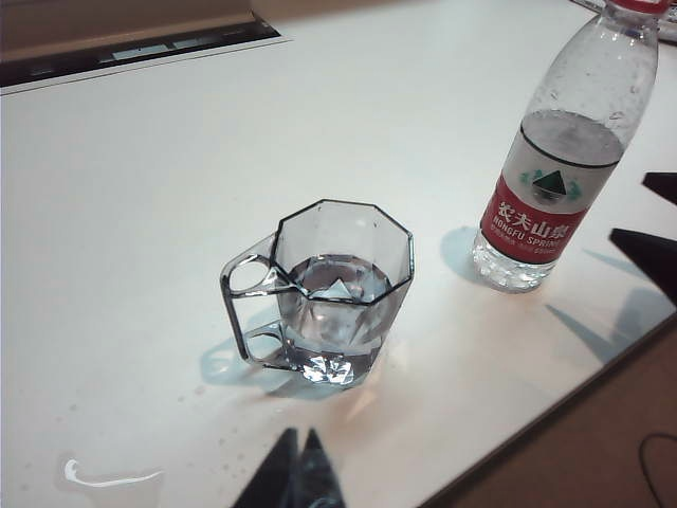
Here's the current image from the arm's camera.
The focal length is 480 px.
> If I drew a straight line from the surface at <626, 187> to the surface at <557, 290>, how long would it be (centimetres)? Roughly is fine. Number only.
19
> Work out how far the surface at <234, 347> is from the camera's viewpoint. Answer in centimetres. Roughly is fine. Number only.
33
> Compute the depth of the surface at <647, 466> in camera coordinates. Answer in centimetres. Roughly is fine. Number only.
30
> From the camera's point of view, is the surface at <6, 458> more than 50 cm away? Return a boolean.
false
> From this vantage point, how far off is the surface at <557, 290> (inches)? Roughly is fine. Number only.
15
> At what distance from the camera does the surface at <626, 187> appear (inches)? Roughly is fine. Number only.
20
